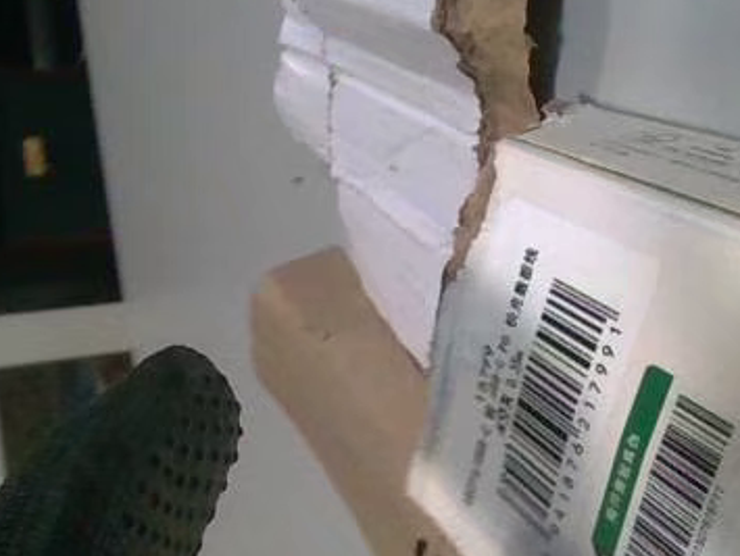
measured depth of the torn white carton at (630, 430) (millimeters)	92
measured depth of point (555, 473) (millimeters)	106
depth to point (534, 140) (millimeters)	108
depth diff point (461, 384) - point (640, 469) (millimeters)	33
which farther point (90, 532) vs point (349, 359)	point (349, 359)
direct distance the torn white carton at (630, 430)–point (534, 140) (millimeters)	39
